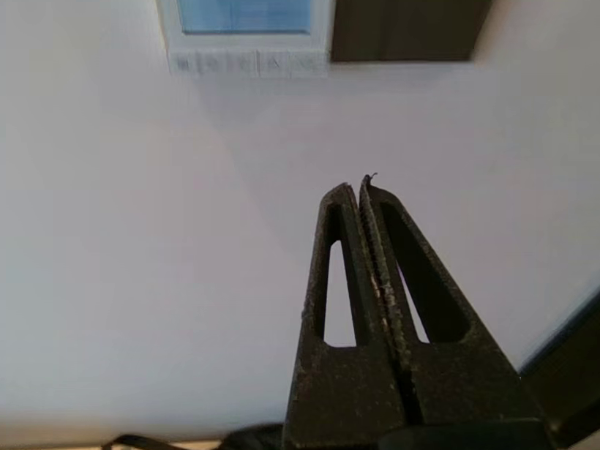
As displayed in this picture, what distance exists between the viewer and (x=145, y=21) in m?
0.236

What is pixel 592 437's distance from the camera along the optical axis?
86.6cm

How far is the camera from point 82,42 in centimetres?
24.2

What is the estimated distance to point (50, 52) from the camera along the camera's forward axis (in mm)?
243

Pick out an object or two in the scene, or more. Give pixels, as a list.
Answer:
- white wall [1,211]

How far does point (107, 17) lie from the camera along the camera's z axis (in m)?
0.233

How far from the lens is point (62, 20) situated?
0.232 m
